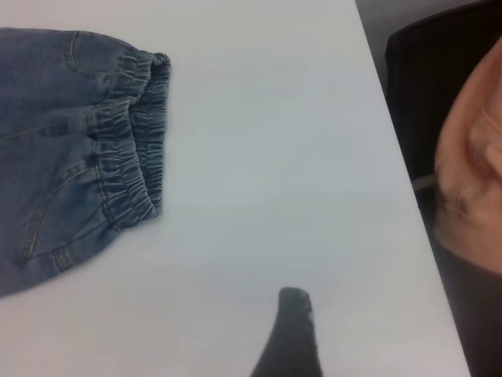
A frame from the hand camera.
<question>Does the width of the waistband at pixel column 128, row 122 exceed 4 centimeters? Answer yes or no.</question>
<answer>Yes.</answer>
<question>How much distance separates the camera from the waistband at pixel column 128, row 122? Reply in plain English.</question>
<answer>In camera coordinates, the waistband at pixel column 128, row 122 has a depth of 518 millimeters.</answer>
